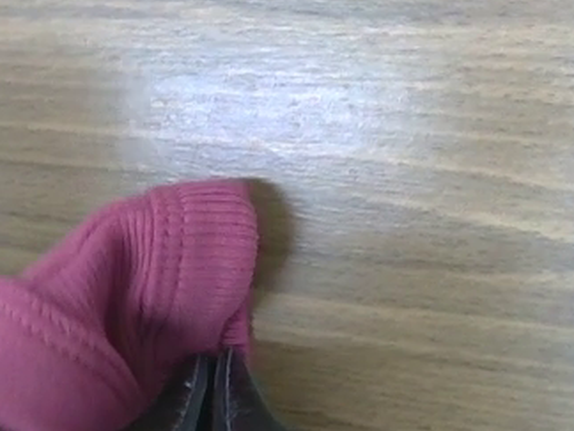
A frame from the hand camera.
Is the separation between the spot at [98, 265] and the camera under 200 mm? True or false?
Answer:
true
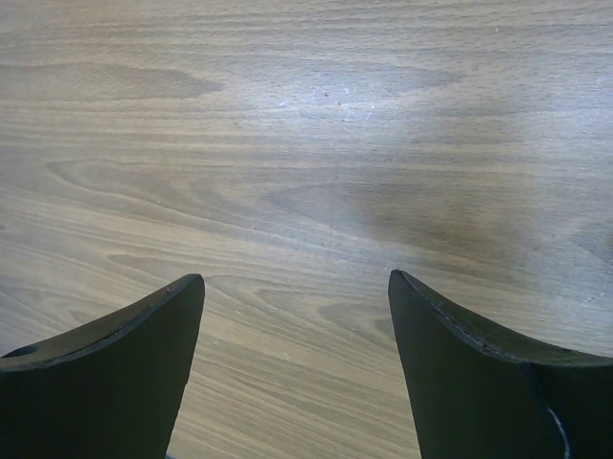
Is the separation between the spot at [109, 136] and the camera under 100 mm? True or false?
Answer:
false
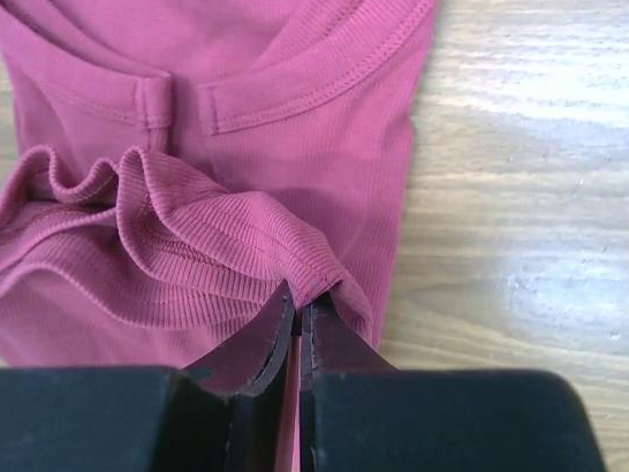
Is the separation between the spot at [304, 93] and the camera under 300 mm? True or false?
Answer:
true
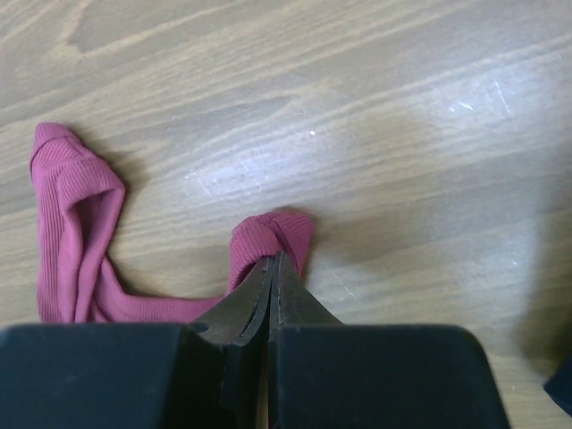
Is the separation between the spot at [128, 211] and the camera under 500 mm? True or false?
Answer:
true
